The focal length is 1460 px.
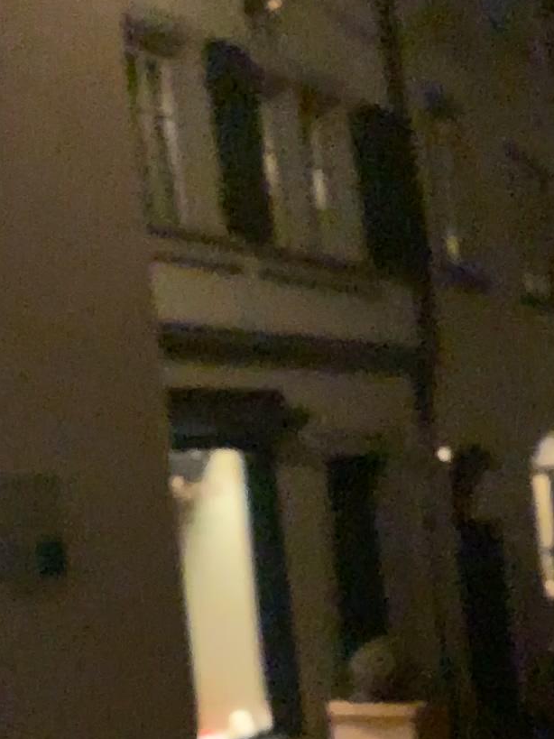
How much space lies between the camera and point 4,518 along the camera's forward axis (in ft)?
12.2

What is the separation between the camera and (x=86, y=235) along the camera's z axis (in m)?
4.41

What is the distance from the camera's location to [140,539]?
174 inches

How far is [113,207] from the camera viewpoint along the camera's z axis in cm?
465

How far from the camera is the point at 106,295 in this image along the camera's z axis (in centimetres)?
450

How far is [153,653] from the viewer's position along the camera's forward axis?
4352 millimetres
